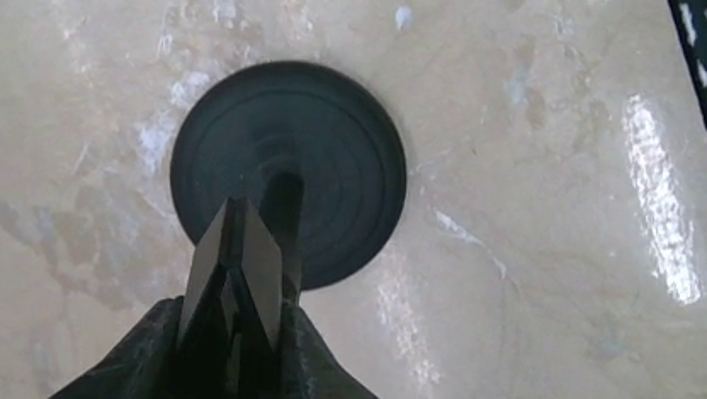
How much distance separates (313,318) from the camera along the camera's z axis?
1.207 ft

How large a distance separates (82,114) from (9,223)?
7.1 cm

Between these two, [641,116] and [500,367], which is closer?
[641,116]

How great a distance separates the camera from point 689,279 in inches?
14.24

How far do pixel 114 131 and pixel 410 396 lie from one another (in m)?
0.199

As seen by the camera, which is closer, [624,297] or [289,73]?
[289,73]

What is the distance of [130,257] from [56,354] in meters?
0.070

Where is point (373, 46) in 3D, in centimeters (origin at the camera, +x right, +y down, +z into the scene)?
(0.8, -7.0, 33.7)

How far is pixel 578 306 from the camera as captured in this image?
365mm

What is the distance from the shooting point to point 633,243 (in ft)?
1.174

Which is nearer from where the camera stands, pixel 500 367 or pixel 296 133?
pixel 296 133

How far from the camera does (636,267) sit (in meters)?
0.361

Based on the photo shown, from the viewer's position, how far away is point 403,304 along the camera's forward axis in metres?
0.366

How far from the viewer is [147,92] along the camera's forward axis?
1.123 feet

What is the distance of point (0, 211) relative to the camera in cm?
35.6

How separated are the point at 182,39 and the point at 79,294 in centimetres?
14.2

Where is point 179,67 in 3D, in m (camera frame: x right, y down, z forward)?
(-0.083, -0.063, 0.340)

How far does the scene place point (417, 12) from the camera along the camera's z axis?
0.334 meters

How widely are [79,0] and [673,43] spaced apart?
0.271 meters

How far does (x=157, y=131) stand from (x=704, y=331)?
0.279m

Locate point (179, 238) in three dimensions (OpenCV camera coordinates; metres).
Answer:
(-0.088, 0.019, 0.359)
